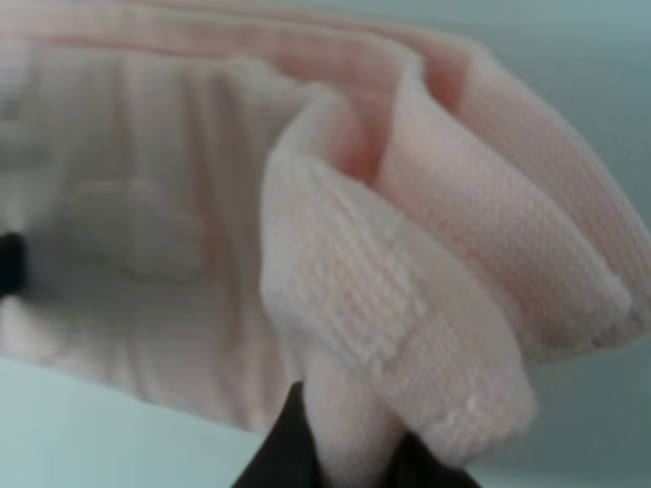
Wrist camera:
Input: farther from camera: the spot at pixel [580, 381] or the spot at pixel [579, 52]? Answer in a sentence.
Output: That's the spot at pixel [580, 381].
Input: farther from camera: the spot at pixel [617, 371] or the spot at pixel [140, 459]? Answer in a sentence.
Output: That's the spot at pixel [140, 459].
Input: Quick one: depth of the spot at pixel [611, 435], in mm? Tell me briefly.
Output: Close to 173 millimetres.
